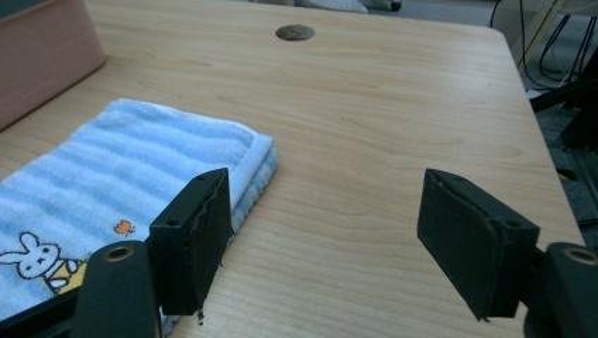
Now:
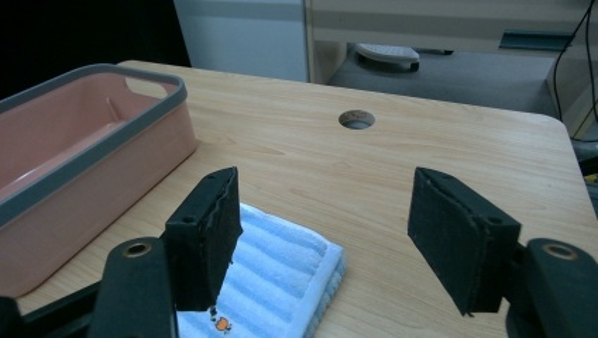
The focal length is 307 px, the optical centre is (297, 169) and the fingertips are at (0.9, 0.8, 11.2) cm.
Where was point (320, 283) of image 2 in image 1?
[245, 173]
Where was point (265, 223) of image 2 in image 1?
[183, 122]
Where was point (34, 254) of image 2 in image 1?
out of view
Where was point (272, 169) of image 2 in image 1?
[198, 79]
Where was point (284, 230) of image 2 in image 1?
[204, 126]
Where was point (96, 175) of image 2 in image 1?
out of view
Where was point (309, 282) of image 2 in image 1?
[232, 172]
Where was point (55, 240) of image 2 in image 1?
out of view
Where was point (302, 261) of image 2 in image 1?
[224, 152]
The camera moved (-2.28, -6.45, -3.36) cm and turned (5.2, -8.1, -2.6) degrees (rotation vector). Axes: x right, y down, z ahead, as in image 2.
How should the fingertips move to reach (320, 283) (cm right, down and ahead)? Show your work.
Same point in image 1: (245, 173)
Lens distortion: small
Without the rotation = (245, 173) rotated by (-5.2, 8.1, 2.6) degrees = (288, 199)
Parallax in y = 199 - 283 = -84 px
Pixels from centre = 199 - 169 = 30 px
Depth = (focal length · move down - pixels from centre · move ahead) / parallax = (307 · (-6.45) - 30 · (-3.36)) / (-84) = (-1980.15 - (-100.8)) / (-84) = -1879.35 / (-84) = 22.4 cm
Right of the camera = (x - centre x) · depth / focal length = (320 - 297) · 22.4 / 307 = 1.7 cm
Down from the camera = (y - centre y) · depth / focal length = (283 - 169) · 22.4 / 307 = 8.3 cm
From the fingertips = (right, down, depth) - fingertips = (1.7, 8.3, 22.4) - (0.9, 0.8, 11.2) = (0.8, 7.5, 11.2) cm
If I closed now, would that point be between the fingertips? no
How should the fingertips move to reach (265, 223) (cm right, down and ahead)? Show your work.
Same point in image 1: (183, 122)
Lens distortion: small
Without the rotation = (183, 122) rotated by (-5.2, 8.1, 2.6) degrees = (233, 148)
Parallax in y = 148 - 223 = -75 px
Pixels from centre = 148 - 169 = -21 px
Depth = (focal length · move down - pixels from centre · move ahead) / parallax = (307 · (-6.45) - (-21) · (-3.36)) / (-75) = (-1980.15 - 70.56) / (-75) = -2050.71 / (-75) = 27.3 cm
Right of the camera = (x - centre x) · depth / focal length = (265 - 297) · 27.3 / 307 = -2.8 cm
Down from the camera = (y - centre y) · depth / focal length = (223 - 169) · 27.3 / 307 = 4.8 cm
From the fingertips = (right, down, depth) - fingertips = (-2.8, 4.8, 27.3) - (0.9, 0.8, 11.2) = (-3.7, 4.0, 16.1) cm
If I closed now, would that point be between the fingertips? no
